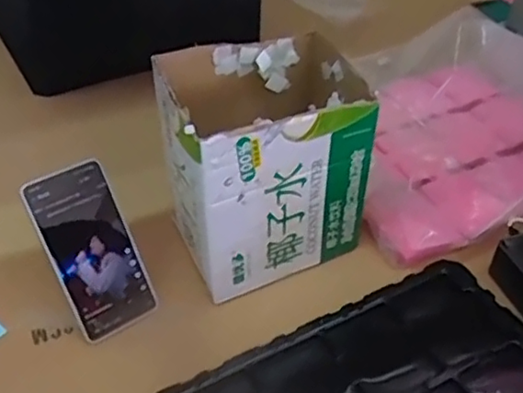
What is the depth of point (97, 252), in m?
0.605
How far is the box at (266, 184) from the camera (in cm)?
66.3
